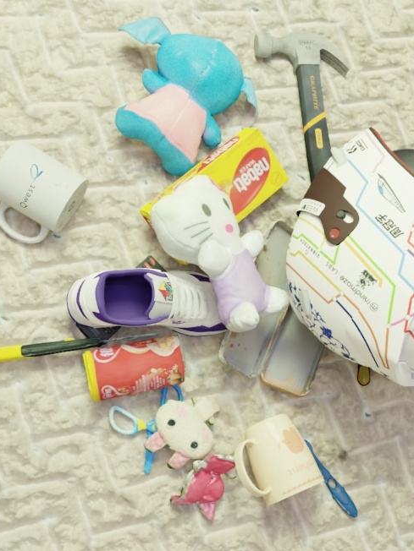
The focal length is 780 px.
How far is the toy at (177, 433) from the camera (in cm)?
102.0
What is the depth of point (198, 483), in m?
0.997
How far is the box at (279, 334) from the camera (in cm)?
107.9
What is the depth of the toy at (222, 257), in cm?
99.1
